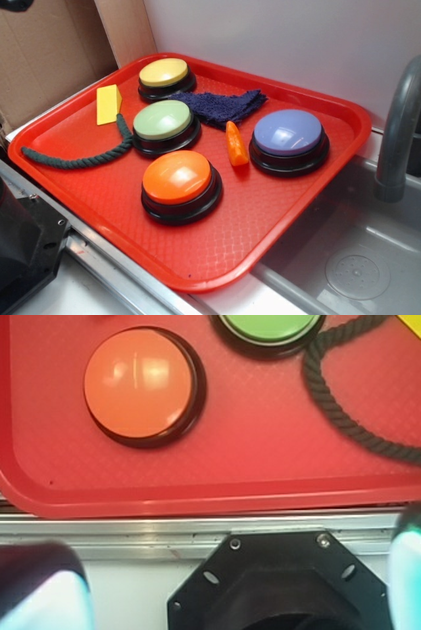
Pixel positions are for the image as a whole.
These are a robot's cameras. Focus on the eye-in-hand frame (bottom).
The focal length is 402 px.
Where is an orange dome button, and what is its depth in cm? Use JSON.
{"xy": [141, 380], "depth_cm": 26.2}
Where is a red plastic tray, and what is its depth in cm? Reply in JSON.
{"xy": [241, 479], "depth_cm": 29.9}
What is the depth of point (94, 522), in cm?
29.7
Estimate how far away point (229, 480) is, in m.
0.30
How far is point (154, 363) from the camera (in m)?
0.26
